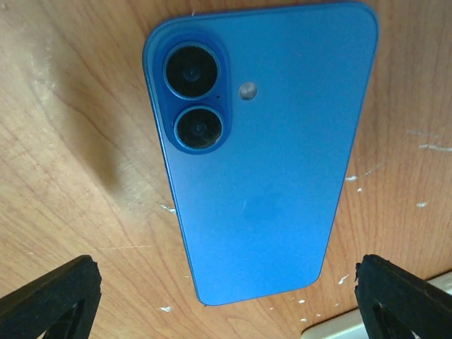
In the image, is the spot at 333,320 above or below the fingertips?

The spot at 333,320 appears below the fingertips in the image.

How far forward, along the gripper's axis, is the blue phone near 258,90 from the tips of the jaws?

0.7 in from the fingertips.

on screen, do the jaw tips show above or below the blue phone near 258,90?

The jaw tips appear below the blue phone near 258,90 in the image.

